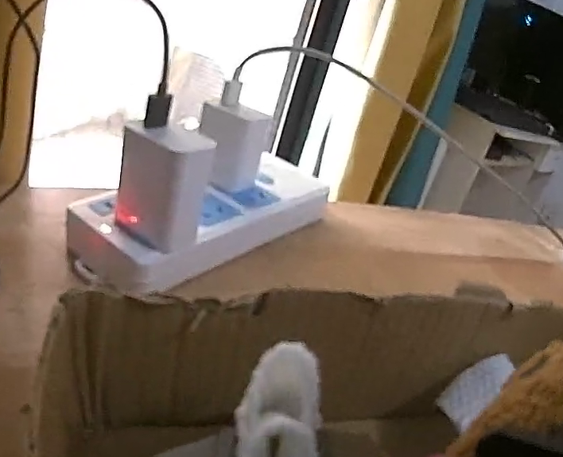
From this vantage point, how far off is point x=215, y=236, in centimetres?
27.4cm from the camera.
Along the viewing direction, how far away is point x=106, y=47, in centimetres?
It's 170.8cm away.
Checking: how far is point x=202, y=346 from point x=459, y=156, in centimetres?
Around 120.8cm.
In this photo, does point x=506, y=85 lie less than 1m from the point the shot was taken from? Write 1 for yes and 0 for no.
0
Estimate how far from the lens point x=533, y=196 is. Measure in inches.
The camera is 67.4in from point x=533, y=196.
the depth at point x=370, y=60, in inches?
It's about 35.8in away.
